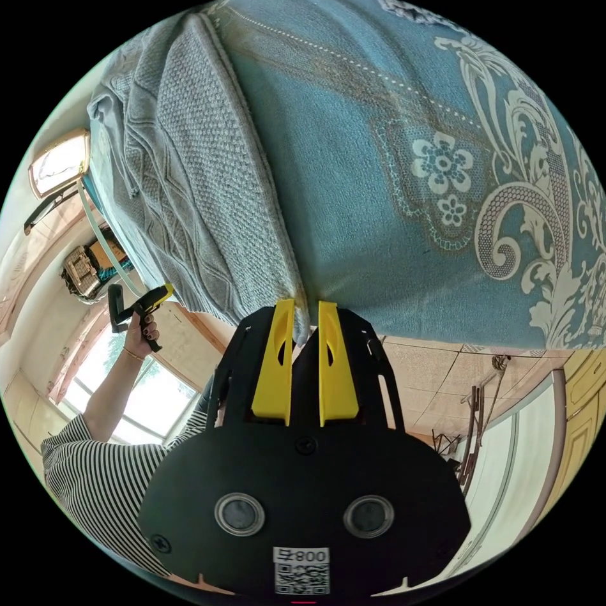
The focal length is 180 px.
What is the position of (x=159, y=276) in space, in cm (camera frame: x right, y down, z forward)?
(-43.3, -8.3, 43.9)

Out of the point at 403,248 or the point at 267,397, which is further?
the point at 403,248

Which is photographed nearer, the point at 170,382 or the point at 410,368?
the point at 410,368

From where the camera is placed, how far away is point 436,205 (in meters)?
0.076

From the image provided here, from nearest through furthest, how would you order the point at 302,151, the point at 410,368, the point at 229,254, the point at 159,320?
the point at 302,151, the point at 229,254, the point at 410,368, the point at 159,320

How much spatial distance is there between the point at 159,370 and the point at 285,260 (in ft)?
11.430

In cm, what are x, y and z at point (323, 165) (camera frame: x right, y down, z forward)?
(1.3, -8.6, 9.4)

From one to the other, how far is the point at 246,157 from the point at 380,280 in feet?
0.444

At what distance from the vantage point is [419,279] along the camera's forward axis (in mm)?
108

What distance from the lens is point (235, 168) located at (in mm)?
112

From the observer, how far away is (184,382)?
2.589m

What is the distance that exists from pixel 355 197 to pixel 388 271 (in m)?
0.055

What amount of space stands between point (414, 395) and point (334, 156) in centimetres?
162.0

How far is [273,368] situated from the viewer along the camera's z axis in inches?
2.90

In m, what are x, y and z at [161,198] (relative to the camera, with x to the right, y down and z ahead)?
(-0.204, -0.151, 0.184)

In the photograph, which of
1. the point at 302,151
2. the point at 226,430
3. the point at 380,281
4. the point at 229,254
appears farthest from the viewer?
the point at 229,254

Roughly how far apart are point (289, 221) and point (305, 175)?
3.9cm

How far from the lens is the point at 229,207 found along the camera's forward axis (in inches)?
5.59

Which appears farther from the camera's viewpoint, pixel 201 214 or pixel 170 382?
pixel 170 382

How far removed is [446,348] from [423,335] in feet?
3.004

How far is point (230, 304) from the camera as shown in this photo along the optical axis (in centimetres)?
25.3

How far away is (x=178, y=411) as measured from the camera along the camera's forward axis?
8.457ft

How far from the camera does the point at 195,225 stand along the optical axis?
0.183m
